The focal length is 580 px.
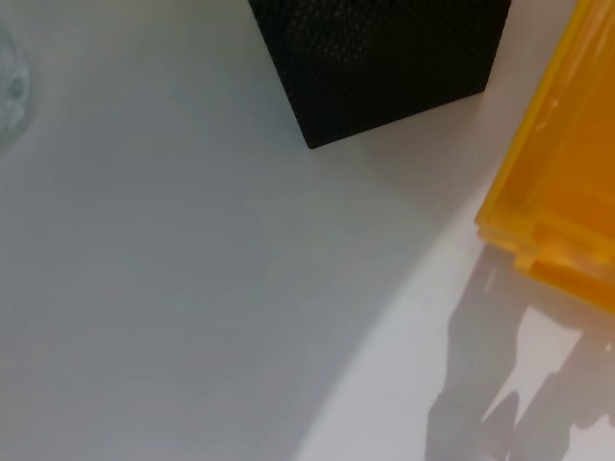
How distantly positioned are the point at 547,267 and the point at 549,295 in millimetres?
36

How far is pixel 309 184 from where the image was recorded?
0.224 meters

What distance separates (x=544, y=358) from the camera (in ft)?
0.646

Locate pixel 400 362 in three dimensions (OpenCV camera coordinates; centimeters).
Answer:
(3.0, 4.6, 20.3)

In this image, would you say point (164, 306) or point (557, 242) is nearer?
point (557, 242)

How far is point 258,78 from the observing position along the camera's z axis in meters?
0.238

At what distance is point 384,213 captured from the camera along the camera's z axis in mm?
217

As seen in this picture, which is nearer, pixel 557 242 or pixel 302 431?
pixel 557 242

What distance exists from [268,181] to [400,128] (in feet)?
0.180

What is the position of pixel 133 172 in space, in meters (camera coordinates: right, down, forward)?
(-0.073, -0.024, 0.235)

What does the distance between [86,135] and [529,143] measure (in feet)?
0.595

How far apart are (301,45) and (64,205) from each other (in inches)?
4.96

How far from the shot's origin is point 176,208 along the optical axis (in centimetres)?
22.9

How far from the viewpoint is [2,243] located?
235 millimetres

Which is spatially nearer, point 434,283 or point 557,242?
point 557,242

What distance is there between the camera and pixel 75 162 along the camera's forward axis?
0.786 feet

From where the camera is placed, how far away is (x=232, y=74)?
240mm
